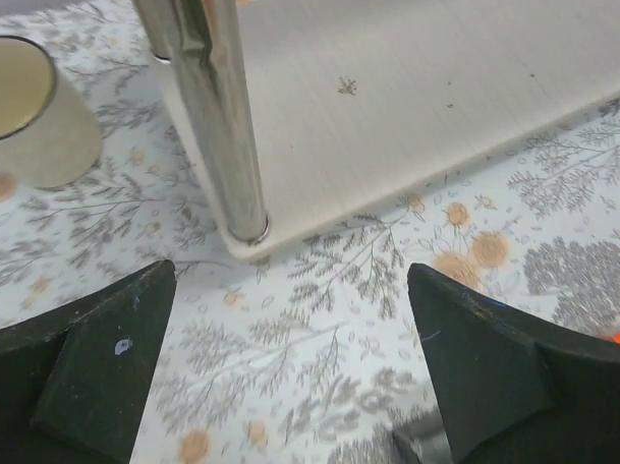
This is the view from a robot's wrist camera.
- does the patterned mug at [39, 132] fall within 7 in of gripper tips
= no
